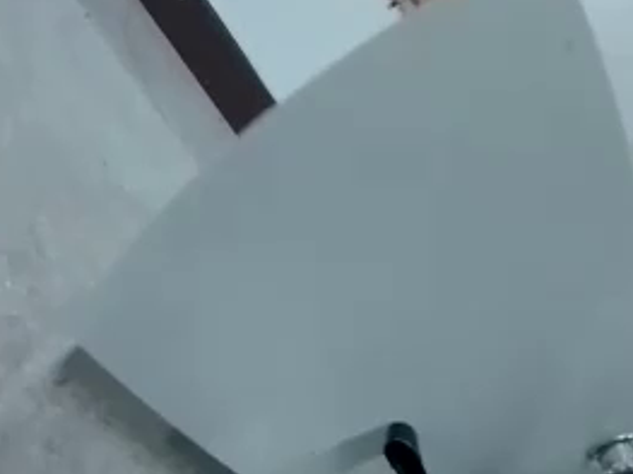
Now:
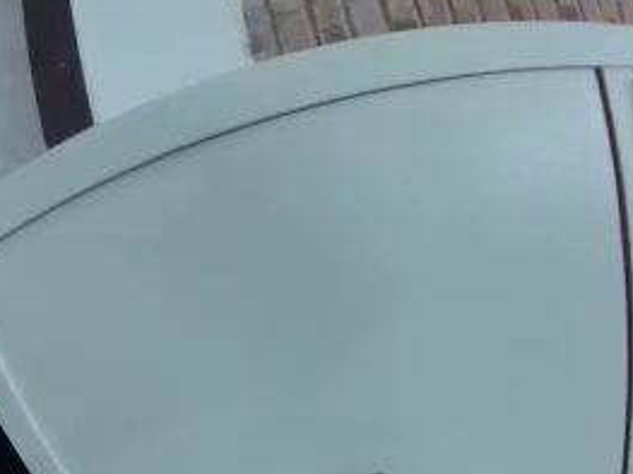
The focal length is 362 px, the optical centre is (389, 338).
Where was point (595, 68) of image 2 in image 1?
out of view
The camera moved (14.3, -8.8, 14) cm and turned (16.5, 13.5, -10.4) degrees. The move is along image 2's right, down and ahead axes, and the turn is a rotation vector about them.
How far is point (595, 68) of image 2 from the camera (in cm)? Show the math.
Match in image 1: out of view, so can't triangulate
Depth ≈ 7.7 cm
